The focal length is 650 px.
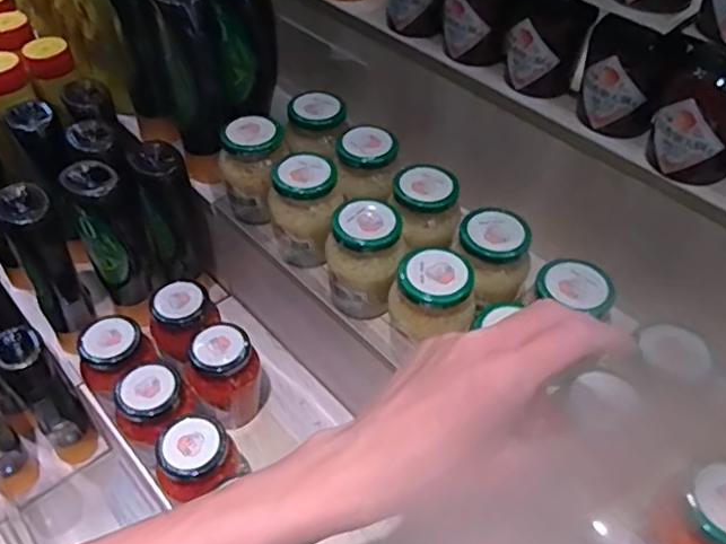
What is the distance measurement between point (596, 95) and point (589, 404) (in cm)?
25.1

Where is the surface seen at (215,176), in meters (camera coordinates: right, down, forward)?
(-0.164, -0.106, 0.720)

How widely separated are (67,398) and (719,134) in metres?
0.707

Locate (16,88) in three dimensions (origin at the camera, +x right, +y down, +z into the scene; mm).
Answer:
(-422, -224, 791)

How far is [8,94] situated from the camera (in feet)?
2.584

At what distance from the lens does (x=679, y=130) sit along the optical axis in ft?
1.544

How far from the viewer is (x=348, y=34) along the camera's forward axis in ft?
2.314

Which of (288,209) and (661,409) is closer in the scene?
(661,409)

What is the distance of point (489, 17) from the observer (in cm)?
58.6

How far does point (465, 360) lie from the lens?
0.315 m

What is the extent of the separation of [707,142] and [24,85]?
2.446 ft

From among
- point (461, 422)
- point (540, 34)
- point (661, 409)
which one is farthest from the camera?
point (540, 34)

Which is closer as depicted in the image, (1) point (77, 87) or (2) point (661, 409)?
(2) point (661, 409)

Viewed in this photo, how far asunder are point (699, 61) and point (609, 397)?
0.242 metres

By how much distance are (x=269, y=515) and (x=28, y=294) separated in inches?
25.59

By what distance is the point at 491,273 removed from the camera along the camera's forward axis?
0.530 meters

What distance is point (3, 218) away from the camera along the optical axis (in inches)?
24.37

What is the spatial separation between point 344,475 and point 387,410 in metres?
0.038

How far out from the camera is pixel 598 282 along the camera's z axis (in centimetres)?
50.3

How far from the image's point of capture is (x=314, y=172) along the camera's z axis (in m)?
0.590

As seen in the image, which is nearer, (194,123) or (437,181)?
(437,181)

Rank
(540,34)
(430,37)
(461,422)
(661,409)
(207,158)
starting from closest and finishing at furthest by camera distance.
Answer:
(461,422) < (661,409) < (540,34) < (430,37) < (207,158)

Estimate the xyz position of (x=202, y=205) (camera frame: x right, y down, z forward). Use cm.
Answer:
(-17.6, -7.3, 71.3)
